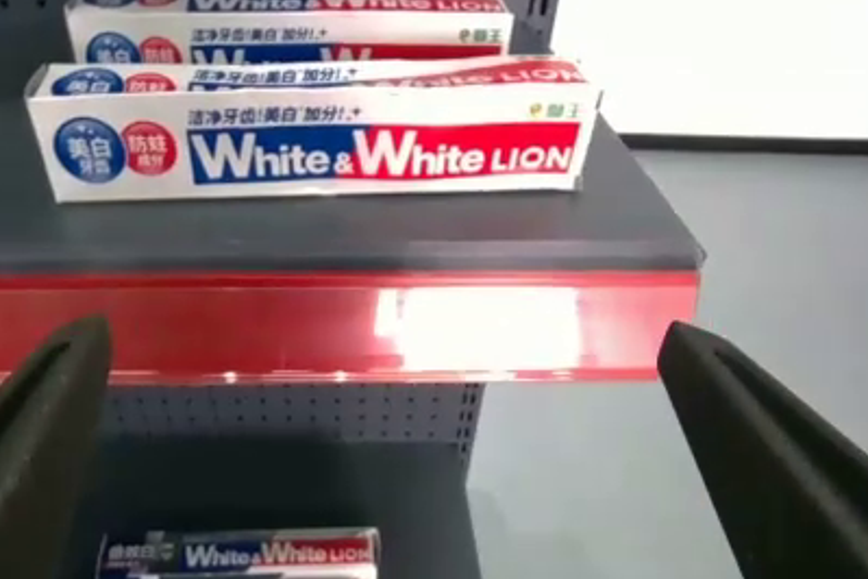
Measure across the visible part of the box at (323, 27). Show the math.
True span ≈ 20.9 cm
Opposite edges: (68, 27), (510, 27)
Span in pixels = 510 − 68 = 442 px
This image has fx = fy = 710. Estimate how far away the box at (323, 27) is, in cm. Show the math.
Depth = focal length × true span ÷ span in pixels = 710 × 20.9 ÷ 442 = 33.6 cm
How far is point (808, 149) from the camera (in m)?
2.045
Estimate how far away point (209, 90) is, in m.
0.274
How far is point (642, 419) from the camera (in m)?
1.364
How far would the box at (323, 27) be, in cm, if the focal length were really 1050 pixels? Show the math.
Depth = focal length × true span ÷ span in pixels = 1050 × 20.9 ÷ 442 = 49.6 cm
